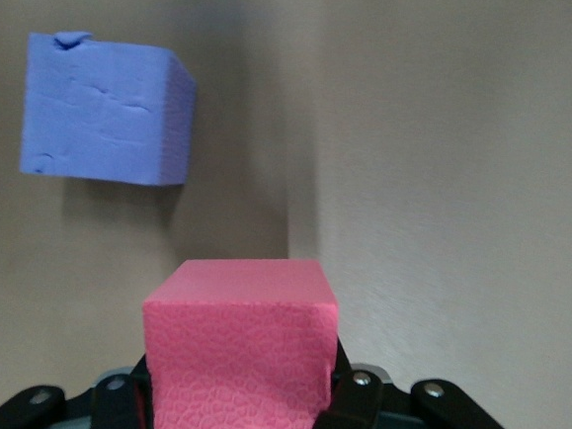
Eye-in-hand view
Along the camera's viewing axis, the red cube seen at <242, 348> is 11.2 centimetres out.
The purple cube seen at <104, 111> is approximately 7.6 centimetres in width.
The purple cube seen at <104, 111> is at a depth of 16.3 centimetres.
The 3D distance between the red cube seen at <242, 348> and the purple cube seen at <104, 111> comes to 11.5 centimetres.
